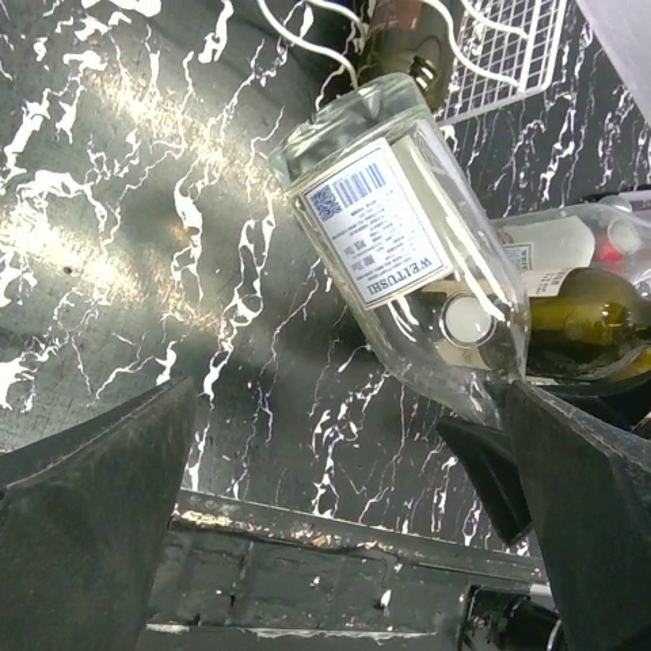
[request] Is the wine bottle at (592, 322) located at a straight-line distance of at most 0.53 m from the gripper's fingertips?
[reply] Yep
[request] Vertically in the image, from the label at (369, 176) to the wine bottle at (592, 322): up or down?
[reply] down
[request] In the photo, is the wine bottle at (592, 322) right or left of the label at (369, 176)?
[reply] right
